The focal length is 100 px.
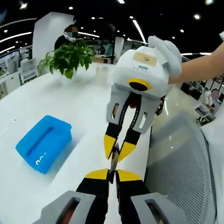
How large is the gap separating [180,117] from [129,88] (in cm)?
24.6

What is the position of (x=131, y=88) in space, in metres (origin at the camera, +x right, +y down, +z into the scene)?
(0.026, -0.031, 0.128)

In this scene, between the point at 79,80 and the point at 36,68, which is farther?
the point at 36,68

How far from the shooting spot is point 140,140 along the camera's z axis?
323 mm

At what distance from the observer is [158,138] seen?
318mm

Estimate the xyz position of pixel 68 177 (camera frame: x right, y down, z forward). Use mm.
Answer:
(-113, 164, 191)

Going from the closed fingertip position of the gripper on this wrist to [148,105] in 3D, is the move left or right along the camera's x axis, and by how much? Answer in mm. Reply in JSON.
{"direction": "right", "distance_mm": 51}

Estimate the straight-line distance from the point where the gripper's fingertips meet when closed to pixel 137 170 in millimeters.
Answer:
167

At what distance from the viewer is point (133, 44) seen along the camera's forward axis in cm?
460.5

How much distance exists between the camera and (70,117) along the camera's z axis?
1.237 ft

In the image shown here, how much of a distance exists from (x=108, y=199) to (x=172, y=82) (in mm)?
312

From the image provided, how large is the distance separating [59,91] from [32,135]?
395 millimetres

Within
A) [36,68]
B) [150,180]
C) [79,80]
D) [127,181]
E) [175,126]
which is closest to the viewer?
[127,181]

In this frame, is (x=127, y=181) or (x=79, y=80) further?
(x=79, y=80)

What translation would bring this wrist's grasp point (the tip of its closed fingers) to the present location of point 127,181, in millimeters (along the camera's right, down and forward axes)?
(8, -8, -39)

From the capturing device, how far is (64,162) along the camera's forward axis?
0.22 metres

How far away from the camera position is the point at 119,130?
6.27 inches

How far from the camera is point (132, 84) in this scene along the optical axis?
0.10m

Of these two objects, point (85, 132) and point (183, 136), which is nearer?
point (183, 136)

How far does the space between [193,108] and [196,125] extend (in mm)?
3318

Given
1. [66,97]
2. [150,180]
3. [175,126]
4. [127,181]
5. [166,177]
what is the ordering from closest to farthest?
[127,181]
[166,177]
[150,180]
[175,126]
[66,97]

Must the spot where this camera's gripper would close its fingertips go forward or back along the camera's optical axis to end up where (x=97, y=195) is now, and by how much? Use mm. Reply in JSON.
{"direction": "back", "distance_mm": 59}

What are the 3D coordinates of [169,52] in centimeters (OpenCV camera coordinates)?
(5.9, -6.4, 7.8)

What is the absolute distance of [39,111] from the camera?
383 millimetres

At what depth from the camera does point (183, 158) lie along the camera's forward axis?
0.18 meters

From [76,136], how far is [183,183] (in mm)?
338

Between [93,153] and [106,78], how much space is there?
0.54 m
